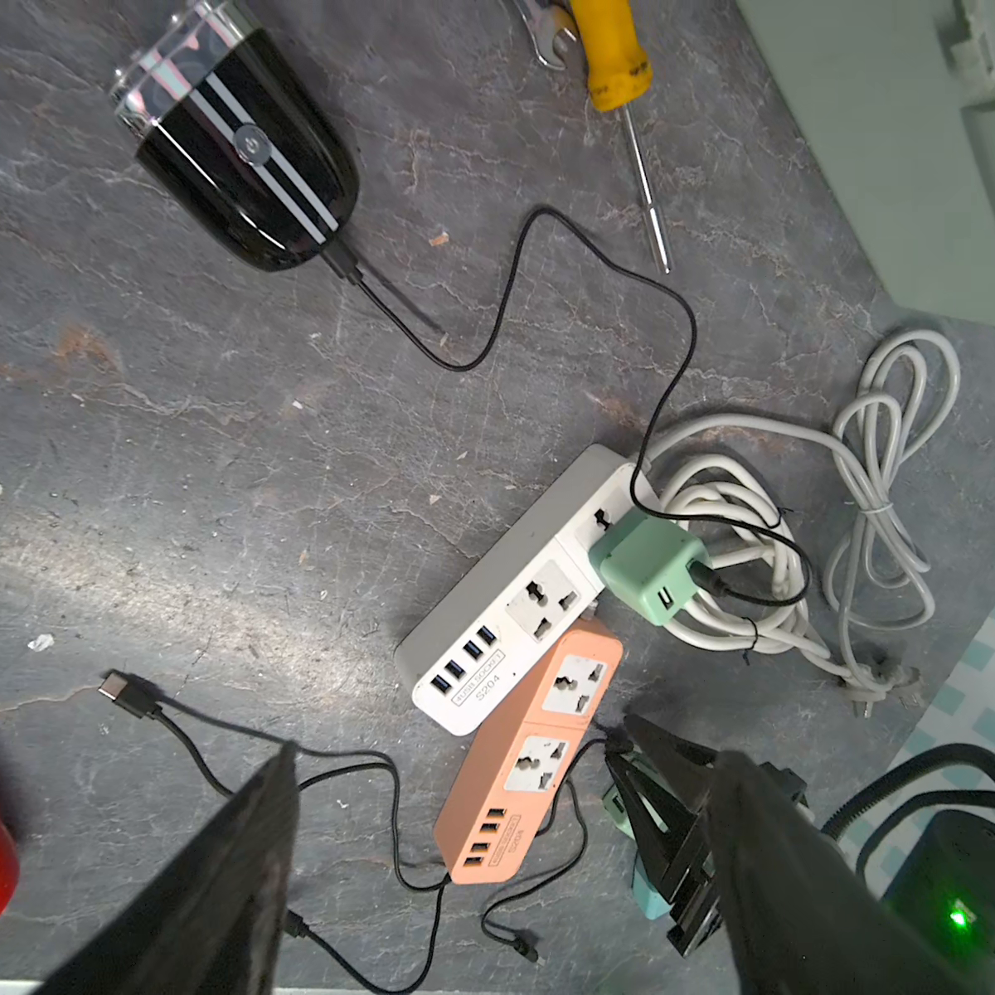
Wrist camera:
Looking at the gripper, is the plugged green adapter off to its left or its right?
right

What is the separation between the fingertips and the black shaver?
about 187 millimeters

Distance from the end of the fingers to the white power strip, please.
about 184 millimeters

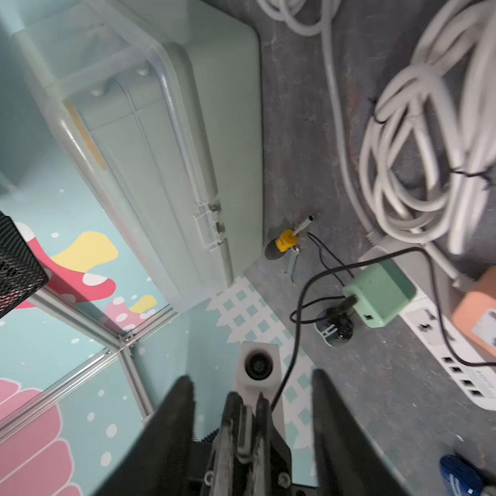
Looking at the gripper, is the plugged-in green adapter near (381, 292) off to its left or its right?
right

